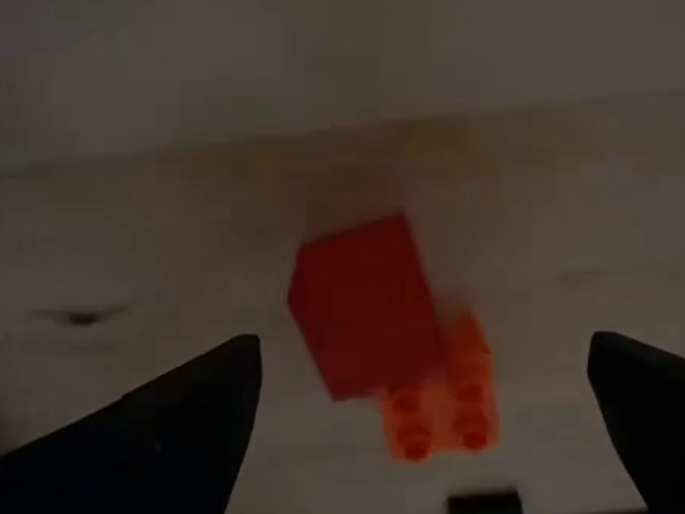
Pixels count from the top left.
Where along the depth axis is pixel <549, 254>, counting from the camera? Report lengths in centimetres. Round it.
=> 14
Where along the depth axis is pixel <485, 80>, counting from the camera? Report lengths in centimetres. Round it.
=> 12
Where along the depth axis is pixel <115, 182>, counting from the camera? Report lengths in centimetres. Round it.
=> 13
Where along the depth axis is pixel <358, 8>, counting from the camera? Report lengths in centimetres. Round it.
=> 11
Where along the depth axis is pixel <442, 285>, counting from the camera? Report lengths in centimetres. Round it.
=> 14
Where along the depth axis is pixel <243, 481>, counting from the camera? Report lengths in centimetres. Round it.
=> 18
